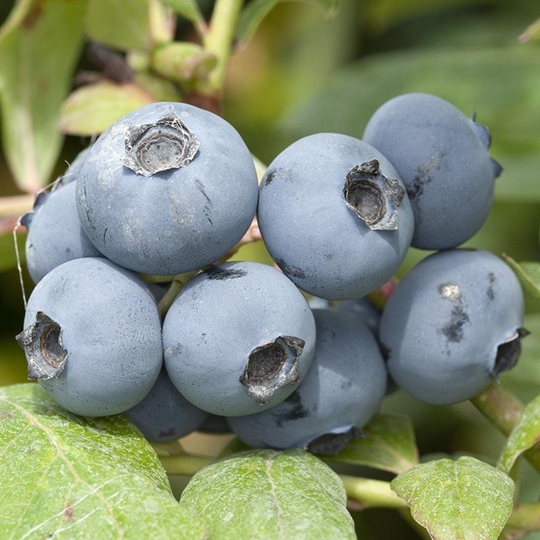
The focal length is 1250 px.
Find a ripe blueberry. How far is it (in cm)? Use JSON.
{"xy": [335, 215], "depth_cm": 11.2}
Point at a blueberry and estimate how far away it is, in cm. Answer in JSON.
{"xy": [167, 190], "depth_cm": 10.9}
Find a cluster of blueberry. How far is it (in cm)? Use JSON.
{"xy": [256, 305], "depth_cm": 11.1}
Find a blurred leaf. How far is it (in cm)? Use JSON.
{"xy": [99, 106], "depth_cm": 15.1}
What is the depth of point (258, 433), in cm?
12.2
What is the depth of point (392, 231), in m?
0.115
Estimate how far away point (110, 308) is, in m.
0.111
